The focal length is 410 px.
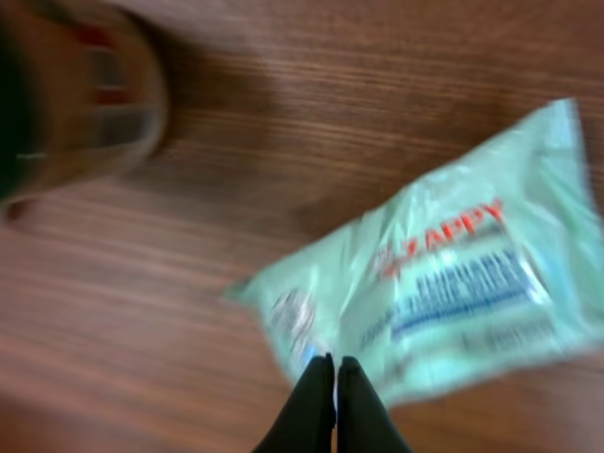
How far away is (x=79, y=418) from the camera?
242 millimetres

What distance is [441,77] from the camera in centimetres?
13.5

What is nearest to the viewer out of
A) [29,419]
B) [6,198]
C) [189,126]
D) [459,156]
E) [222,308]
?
[6,198]

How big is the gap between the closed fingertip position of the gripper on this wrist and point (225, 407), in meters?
0.13

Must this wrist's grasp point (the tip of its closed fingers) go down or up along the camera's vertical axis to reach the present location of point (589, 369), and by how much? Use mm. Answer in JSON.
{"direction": "down", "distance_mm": 21}

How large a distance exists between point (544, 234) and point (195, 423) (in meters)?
0.19

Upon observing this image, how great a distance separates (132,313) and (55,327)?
5.1 centimetres

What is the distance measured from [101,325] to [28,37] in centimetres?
14.9

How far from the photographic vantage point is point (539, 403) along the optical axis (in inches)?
6.27

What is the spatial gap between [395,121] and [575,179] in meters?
0.06

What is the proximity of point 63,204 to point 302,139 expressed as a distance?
4.77 inches

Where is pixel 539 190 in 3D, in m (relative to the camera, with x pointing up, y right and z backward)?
(0.011, 0.076, -0.124)

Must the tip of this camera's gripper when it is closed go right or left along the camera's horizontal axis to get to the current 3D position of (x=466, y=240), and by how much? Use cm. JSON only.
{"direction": "right", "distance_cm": 4.7}

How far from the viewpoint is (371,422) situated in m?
0.06

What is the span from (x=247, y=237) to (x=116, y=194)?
0.208ft

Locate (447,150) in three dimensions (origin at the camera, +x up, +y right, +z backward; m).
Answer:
(0.027, 0.052, -0.141)

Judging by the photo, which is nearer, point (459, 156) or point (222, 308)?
point (459, 156)

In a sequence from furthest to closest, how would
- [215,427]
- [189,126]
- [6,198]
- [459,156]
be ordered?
[215,427]
[189,126]
[459,156]
[6,198]

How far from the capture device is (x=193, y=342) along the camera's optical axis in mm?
201

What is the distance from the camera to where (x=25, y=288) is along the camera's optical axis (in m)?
0.22

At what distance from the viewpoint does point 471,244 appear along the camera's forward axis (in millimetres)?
130

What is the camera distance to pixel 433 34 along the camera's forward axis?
0.433ft

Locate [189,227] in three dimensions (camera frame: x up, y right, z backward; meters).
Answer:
(0.000, -0.049, -0.182)

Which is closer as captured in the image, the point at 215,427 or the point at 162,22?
the point at 162,22

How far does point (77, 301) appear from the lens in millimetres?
215

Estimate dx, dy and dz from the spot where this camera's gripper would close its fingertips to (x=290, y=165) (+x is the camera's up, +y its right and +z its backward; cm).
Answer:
(5.8, -1.2, -6.6)

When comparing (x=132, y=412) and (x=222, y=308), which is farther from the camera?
(x=132, y=412)
